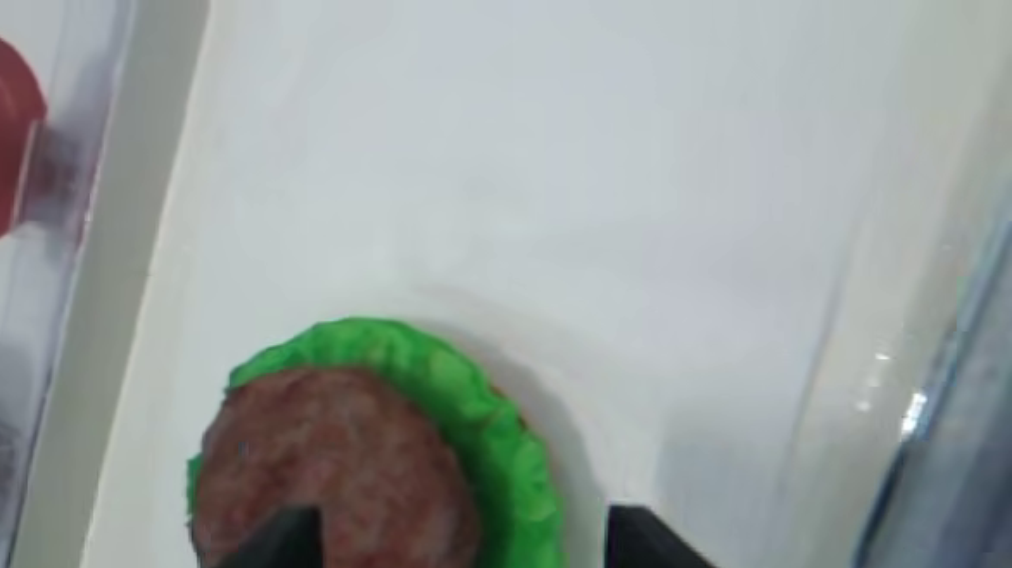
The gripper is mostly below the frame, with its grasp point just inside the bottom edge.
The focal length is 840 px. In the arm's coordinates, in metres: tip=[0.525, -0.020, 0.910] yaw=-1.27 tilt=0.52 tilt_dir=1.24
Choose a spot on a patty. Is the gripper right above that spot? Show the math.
Patty: at (330, 439)
Where the gripper would land: (645, 446)
Offset right in the picture ~ -0.071 m
Offset up in the picture ~ 0.003 m
Picture right, in the arm's axes = (cos(yaw), sin(yaw)) = (cos(-1.27), sin(-1.27)) = (0.296, -0.955)
Picture up, in the arm's axes = (-sin(yaw), cos(yaw)) = (0.955, 0.296)
Move = offset right * picture right + offset up * picture up = -0.071 * (0.296, -0.955) + 0.003 * (0.955, 0.296) = (-0.018, 0.069) m
Target = tip + move = (0.525, -0.020) + (-0.018, 0.069) = (0.507, 0.049) m
Distance to move = sqrt((-0.018)**2 + 0.069**2) = 0.071 m
Lined up (within 0.02 m)? 0.071 >= 0.02, so no
